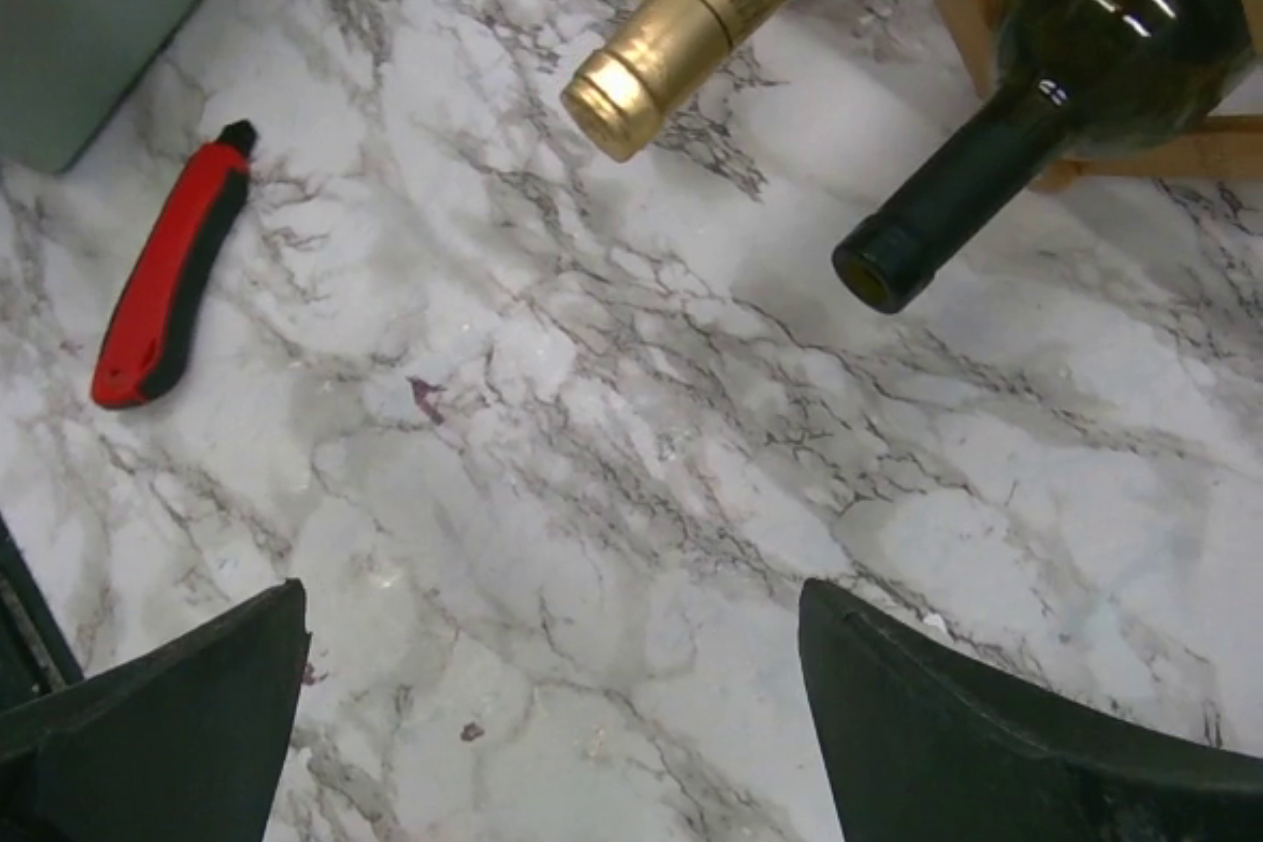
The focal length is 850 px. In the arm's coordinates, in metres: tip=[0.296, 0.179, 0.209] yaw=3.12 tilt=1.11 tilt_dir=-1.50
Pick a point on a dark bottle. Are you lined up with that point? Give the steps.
Dark bottle: at (1118, 61)
Going straight down, the gripper lands at: (670, 652)
Offset right in the picture ≈ 0.151 m
Offset up in the picture ≈ 0.162 m
Picture right, in the arm's axes = (cos(yaw), sin(yaw)) = (cos(3.12), sin(3.12)) = (-1.000, 0.022)
Picture up, in the arm's axes = (-sin(yaw), cos(yaw)) = (-0.022, -1.000)
Move = offset right × picture right + offset up × picture up = 0.151 × (-1.000, 0.022) + 0.162 × (-0.022, -1.000) = (-0.155, -0.159) m
Target = tip + move = (0.296, 0.179) + (-0.155, -0.159) = (0.141, 0.020) m
Distance to move = √((-0.155)² + (-0.159)²) = 0.222 m
Lined up (within 0.02 m)? 0.222 ≥ 0.02, so no
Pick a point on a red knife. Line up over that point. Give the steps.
Red knife: at (142, 357)
Going straight down, the gripper lands at: (670, 652)
Offset right in the picture ≈ -0.241 m
Offset up in the picture ≈ 0.142 m
Picture right, in the arm's axes = (cos(yaw), sin(yaw)) = (cos(3.12), sin(3.12)) = (-1.000, 0.022)
Picture up, in the arm's axes = (-sin(yaw), cos(yaw)) = (-0.022, -1.000)
Move = offset right × picture right + offset up × picture up = -0.241 × (-1.000, 0.022) + 0.142 × (-0.022, -1.000) = (0.238, -0.147) m
Target = tip + move = (0.296, 0.179) + (0.238, -0.147) = (0.534, 0.032) m
Distance to move = √(0.238² + (-0.147)²) = 0.280 m
Lined up before moving (within 0.02 m)? 0.280 ≥ 0.02, so no
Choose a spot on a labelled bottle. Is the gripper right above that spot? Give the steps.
Labelled bottle: at (697, 13)
Going straight down, the gripper lands at: (670, 652)
Offset right in the picture ≈ 0.030 m
Offset up in the picture ≈ 0.163 m
Picture right, in the arm's axes = (cos(yaw), sin(yaw)) = (cos(3.12), sin(3.12)) = (-1.000, 0.022)
Picture up, in the arm's axes = (-sin(yaw), cos(yaw)) = (-0.022, -1.000)
Move = offset right × picture right + offset up × picture up = 0.030 × (-1.000, 0.022) + 0.163 × (-0.022, -1.000) = (-0.034, -0.162) m
Target = tip + move = (0.296, 0.179) + (-0.034, -0.162) = (0.262, 0.017) m
Distance to move = √((-0.034)² + (-0.162)²) = 0.166 m
Lined up (within 0.02 m)? 0.166 ≥ 0.02, so no
